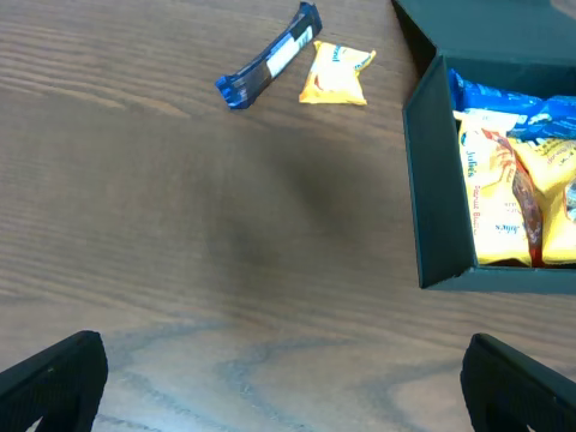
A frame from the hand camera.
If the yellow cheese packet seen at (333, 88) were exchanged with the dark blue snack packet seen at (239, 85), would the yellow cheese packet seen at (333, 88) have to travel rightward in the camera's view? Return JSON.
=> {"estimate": "no"}
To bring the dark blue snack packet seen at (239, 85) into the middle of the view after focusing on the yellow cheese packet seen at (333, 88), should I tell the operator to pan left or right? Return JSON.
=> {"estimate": "left"}
